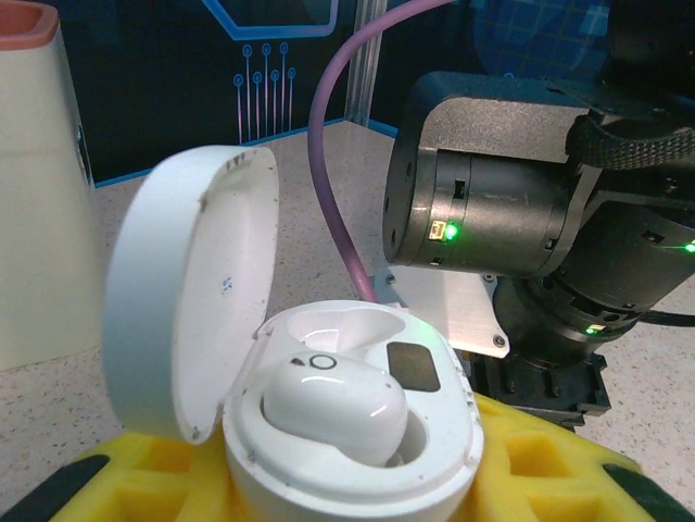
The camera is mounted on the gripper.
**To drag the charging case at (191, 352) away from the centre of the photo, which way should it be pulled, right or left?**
left

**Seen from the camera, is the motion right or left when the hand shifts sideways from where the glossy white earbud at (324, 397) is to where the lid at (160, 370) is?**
left

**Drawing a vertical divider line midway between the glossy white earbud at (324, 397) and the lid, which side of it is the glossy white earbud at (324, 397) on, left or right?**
right

